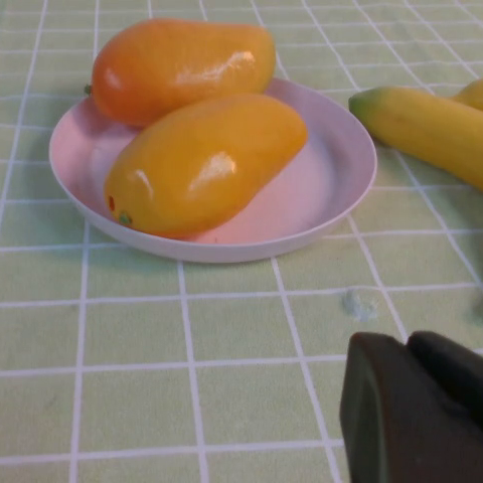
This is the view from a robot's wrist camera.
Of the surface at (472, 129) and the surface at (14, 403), the surface at (472, 129) is higher.
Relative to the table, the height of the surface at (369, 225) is 0.0 cm.
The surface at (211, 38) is 5.9 cm above the table.
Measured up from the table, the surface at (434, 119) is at 3.0 cm.
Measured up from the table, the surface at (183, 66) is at 5.2 cm.
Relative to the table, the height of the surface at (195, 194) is 4.0 cm.
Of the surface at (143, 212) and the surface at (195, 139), the surface at (143, 212) is lower.
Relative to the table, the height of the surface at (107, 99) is 3.3 cm.
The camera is 21.3 cm above the table.
